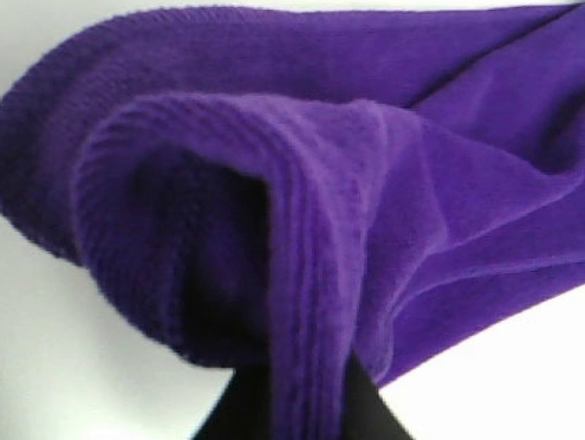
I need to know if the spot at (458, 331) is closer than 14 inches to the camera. Yep.
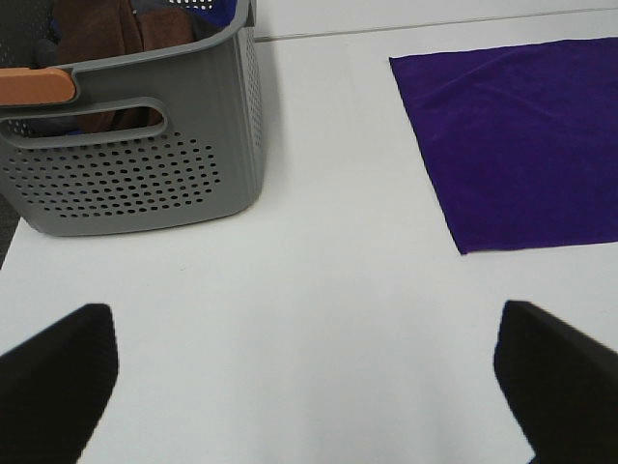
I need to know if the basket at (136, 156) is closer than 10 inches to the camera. Nope.
